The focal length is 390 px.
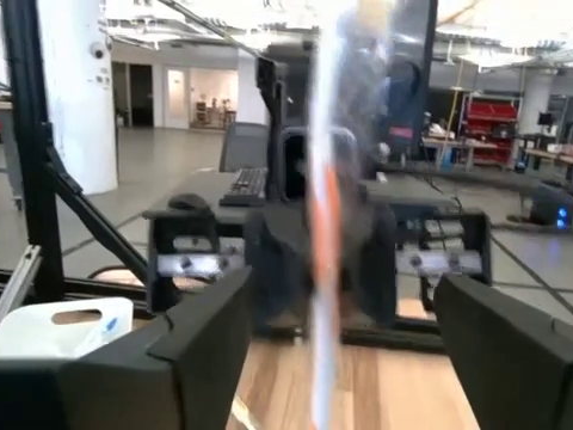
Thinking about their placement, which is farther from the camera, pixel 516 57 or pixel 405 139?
pixel 516 57

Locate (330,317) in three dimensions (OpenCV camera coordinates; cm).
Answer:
(1.5, 3.5, 13.1)

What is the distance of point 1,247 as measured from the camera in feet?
8.955

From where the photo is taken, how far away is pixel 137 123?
5.351m

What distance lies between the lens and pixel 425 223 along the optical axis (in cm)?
21.4

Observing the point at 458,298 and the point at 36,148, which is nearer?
the point at 458,298

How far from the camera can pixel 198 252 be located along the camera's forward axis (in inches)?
8.52

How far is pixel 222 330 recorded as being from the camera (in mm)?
79

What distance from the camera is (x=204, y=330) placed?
6.9cm

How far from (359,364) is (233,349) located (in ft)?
1.675

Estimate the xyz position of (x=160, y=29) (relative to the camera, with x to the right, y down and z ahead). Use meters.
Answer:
(-1.586, -2.350, 4.989)

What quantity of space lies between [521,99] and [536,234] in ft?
6.079

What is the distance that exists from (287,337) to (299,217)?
0.460 m

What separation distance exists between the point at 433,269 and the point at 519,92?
5639 mm

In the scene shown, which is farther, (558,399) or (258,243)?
(258,243)

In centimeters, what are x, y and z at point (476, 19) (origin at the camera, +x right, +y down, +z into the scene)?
(232.9, -238.7, 458.0)

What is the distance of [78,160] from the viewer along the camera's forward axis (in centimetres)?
389.1

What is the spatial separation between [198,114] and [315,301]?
5.397 metres

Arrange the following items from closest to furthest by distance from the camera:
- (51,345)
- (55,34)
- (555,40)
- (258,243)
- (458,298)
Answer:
(458,298) < (258,243) < (51,345) < (55,34) < (555,40)

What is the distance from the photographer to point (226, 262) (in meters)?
0.209

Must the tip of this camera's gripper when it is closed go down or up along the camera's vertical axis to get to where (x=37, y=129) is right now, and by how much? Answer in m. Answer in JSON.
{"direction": "up", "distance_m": 0.141}

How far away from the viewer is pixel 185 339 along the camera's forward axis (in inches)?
2.55

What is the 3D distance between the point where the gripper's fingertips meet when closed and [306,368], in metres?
0.471

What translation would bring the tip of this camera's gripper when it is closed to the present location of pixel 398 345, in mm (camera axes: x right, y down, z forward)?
(156, 183, 480)

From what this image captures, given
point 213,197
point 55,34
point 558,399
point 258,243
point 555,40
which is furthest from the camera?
point 555,40

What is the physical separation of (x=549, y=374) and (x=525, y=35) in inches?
228.39

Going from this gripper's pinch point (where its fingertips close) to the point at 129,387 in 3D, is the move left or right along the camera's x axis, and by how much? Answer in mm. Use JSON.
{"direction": "left", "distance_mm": 35}
